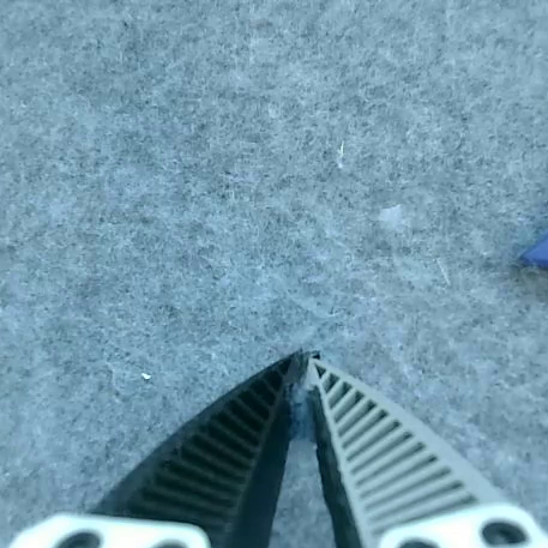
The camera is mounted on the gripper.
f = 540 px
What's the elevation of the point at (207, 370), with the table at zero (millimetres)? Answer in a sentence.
It's 0 millimeters up.
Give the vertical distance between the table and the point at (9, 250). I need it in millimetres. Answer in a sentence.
It's 0 millimeters up.
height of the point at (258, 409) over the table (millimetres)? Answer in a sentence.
Its height is 28 millimeters.
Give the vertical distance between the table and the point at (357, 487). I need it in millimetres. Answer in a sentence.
It's 46 millimeters up.
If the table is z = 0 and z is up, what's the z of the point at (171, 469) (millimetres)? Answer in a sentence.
It's 50 millimeters up.
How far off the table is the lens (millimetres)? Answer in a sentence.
The camera is at 140 millimeters.
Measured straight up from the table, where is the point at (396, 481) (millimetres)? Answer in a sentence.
It's 45 millimeters up.
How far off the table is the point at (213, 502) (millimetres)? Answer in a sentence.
It's 53 millimeters up.
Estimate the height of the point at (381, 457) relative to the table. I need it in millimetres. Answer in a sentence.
It's 40 millimeters up.
